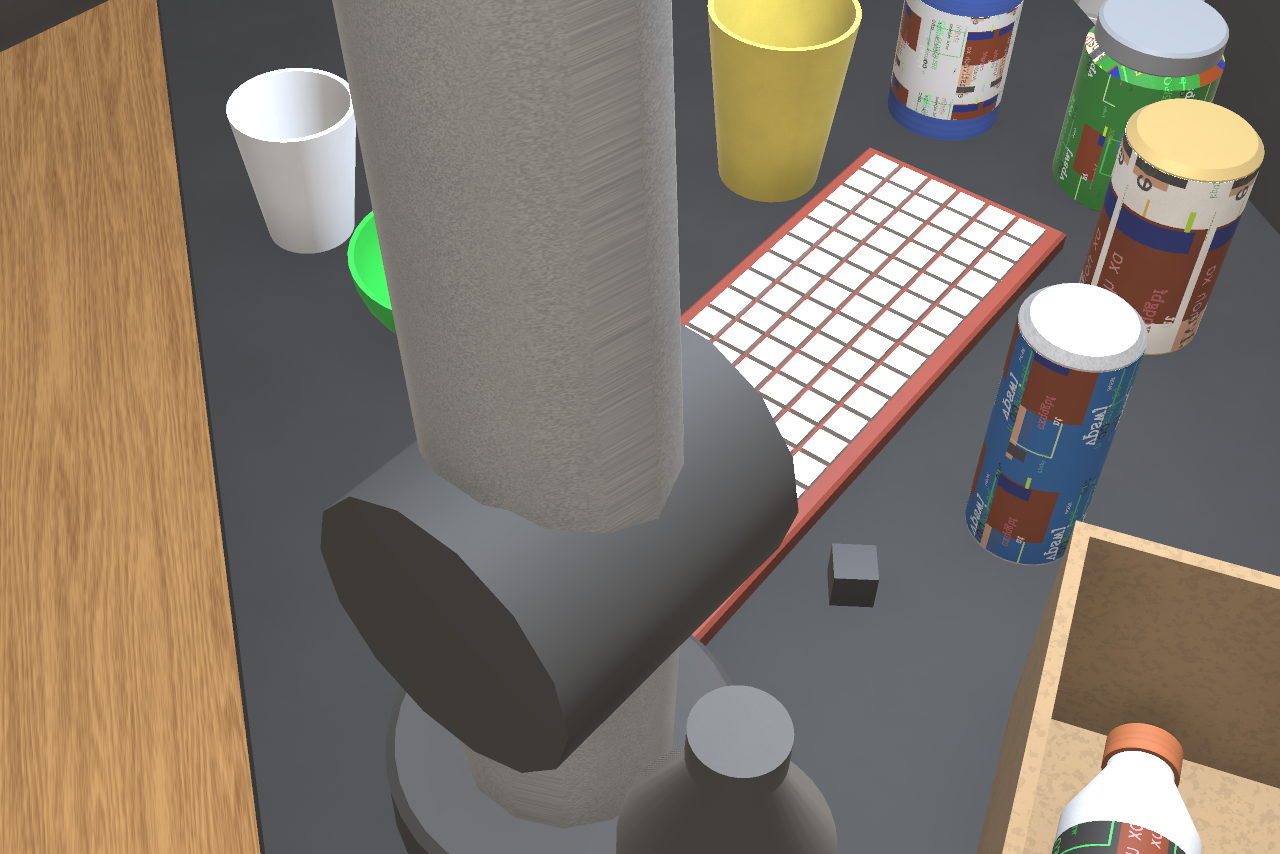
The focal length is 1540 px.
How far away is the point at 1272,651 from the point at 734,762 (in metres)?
0.267

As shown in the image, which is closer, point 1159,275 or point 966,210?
point 1159,275

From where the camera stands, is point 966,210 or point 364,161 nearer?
point 364,161

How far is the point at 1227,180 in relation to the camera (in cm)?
73.1

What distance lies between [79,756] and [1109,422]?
1388 mm

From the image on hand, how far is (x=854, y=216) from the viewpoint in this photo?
0.866 metres

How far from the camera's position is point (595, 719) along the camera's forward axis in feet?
1.575

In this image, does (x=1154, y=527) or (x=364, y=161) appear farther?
(x=1154, y=527)

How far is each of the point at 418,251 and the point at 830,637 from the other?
1.148ft

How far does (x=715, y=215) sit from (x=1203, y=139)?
0.272 meters

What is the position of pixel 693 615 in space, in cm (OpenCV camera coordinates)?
(1.7, 6.1, 49.7)

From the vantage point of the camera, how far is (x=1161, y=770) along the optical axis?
597 mm

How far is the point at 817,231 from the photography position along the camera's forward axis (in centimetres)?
85.6

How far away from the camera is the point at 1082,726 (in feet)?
2.141

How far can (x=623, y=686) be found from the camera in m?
0.481

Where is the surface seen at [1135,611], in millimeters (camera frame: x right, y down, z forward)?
(191, 71, 593)

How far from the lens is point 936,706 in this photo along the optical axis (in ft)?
2.175
